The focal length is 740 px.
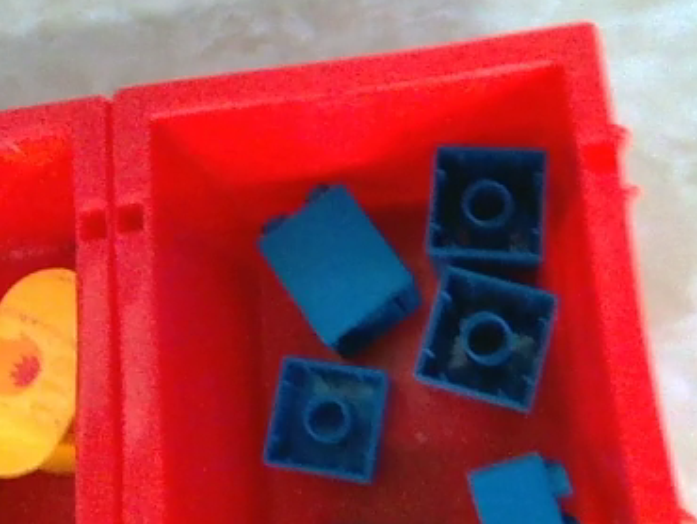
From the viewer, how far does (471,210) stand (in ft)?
0.685

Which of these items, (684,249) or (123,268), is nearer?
(123,268)

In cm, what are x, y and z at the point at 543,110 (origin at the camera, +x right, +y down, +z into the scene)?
(5.0, -3.8, 18.7)

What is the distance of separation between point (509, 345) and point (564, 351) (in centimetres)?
3.4

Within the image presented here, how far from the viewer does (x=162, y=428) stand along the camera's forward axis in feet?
0.555

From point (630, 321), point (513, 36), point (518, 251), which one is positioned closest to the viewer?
point (630, 321)

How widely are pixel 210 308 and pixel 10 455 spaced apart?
0.075m

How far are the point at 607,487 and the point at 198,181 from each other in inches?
5.28

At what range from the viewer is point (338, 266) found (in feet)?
0.709

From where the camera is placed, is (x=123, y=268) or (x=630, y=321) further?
(x=123, y=268)

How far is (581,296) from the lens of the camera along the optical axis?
178 mm

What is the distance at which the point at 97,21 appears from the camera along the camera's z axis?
29.8cm

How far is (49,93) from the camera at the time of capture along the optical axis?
0.293 m

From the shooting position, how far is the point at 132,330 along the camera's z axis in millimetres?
175

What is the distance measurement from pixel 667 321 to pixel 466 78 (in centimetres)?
10.9

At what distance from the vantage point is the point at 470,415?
0.228 metres

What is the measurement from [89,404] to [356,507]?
0.093m

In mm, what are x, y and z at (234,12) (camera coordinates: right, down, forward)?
(-41, -92, 287)

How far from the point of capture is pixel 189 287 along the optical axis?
0.196 m

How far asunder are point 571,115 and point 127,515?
134 millimetres

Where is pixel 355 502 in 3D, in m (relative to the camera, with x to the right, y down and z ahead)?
(0.002, 0.075, 0.228)

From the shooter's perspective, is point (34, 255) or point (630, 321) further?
point (34, 255)

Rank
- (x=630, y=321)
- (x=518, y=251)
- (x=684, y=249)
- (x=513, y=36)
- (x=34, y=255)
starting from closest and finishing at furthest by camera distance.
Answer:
(x=630, y=321) < (x=513, y=36) < (x=518, y=251) < (x=684, y=249) < (x=34, y=255)
